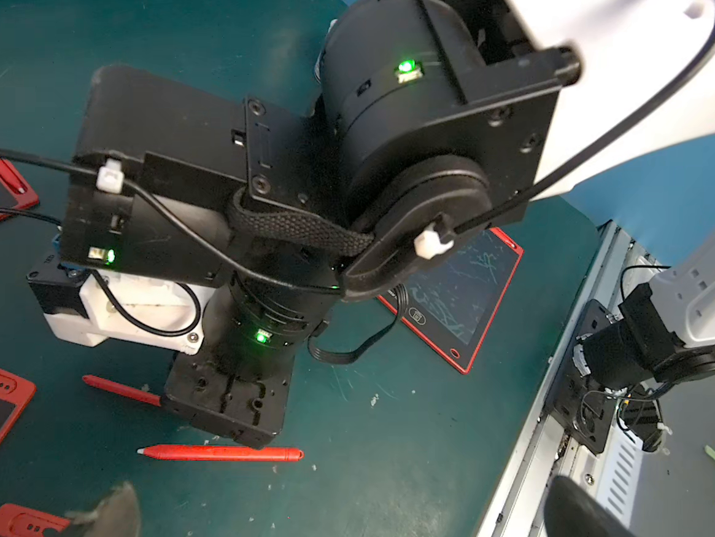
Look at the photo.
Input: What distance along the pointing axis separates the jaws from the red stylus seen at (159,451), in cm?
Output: To be level with the red stylus seen at (159,451), the gripper must still advance 13.2 cm.
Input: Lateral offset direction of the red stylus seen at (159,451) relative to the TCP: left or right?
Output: With respect to the fingers, the red stylus seen at (159,451) is located on the left.
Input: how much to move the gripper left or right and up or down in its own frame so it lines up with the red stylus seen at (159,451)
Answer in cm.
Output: The sideways and vertical offset from the gripper's axis to the red stylus seen at (159,451) is 12.4 cm to the left and 15.1 cm down.
